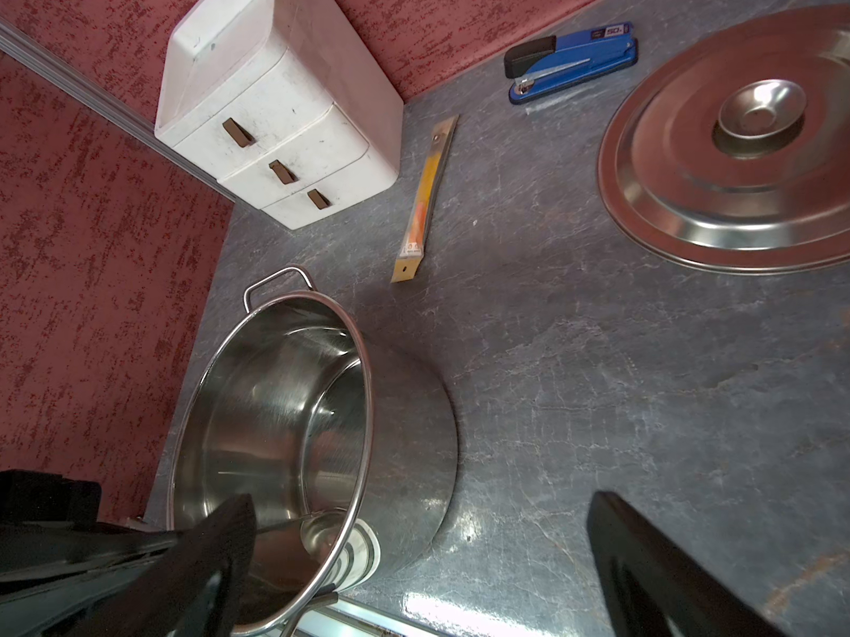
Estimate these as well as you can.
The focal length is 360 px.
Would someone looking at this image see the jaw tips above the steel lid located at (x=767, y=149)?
no
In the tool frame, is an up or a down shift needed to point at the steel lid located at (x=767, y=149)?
up
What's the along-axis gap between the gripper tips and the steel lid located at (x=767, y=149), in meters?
roughly 0.277 meters
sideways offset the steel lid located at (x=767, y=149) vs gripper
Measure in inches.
12.0 inches right
